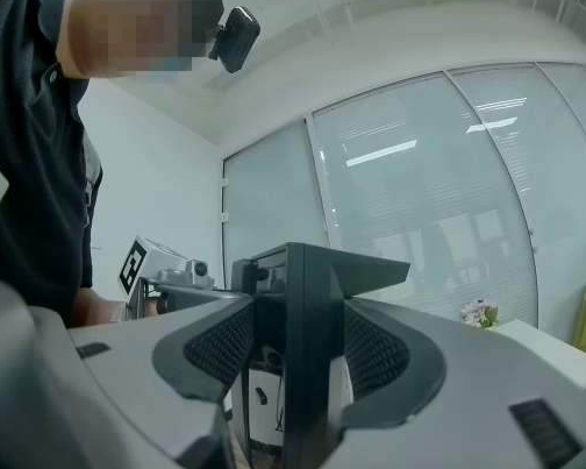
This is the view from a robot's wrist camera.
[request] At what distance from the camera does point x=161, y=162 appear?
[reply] 104.0 cm
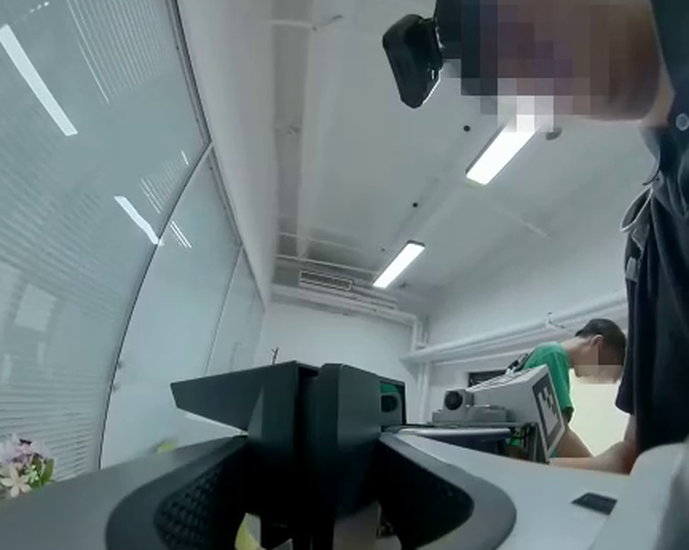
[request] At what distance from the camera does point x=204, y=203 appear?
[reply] 126.2 cm
